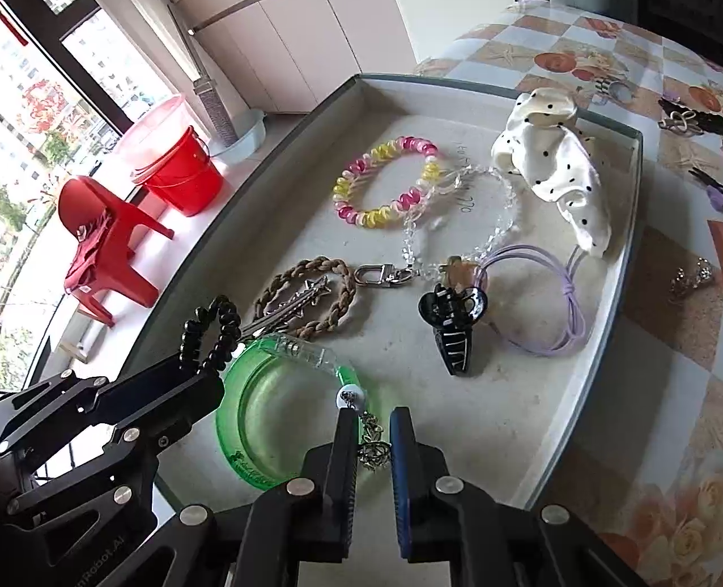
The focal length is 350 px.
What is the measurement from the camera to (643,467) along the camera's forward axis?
0.319 feet

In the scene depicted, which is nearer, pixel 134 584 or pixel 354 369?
pixel 134 584

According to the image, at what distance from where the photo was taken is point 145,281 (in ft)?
3.809

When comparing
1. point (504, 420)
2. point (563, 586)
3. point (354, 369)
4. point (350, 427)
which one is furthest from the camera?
point (354, 369)

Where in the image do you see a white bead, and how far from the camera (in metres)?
(351, 395), 0.129 metres

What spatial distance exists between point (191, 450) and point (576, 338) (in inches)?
8.19

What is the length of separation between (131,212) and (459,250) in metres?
1.405

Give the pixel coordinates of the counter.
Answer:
(721, 399)

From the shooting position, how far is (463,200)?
0.601 ft

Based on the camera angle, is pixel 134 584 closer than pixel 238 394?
Yes

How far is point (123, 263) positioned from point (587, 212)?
1379 millimetres

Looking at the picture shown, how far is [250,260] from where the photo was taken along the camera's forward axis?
21.4cm

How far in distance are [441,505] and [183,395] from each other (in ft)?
0.360

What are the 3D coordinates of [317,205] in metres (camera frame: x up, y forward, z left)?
(0.056, 0.216, 0.028)

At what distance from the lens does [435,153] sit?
0.190 meters

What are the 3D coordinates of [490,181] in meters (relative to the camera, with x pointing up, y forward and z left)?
(0.066, 0.184, -0.073)

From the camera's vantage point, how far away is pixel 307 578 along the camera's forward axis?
11.9 cm

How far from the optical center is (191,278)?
0.195 metres

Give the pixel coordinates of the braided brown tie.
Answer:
[347, 292]

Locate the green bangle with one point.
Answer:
(266, 428)

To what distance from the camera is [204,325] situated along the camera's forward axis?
0.502 feet
